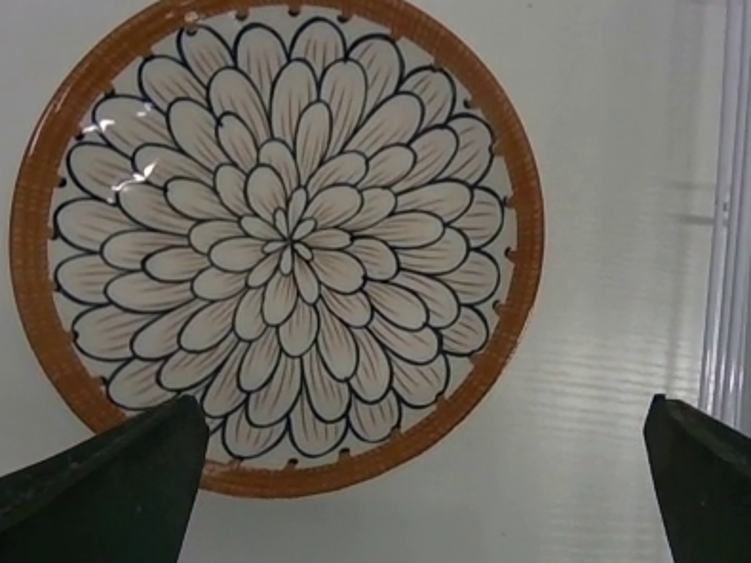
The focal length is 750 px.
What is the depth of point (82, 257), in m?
0.30
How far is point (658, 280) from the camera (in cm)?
31.5
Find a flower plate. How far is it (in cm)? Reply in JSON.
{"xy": [278, 234], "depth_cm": 31.1}
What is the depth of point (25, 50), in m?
0.33
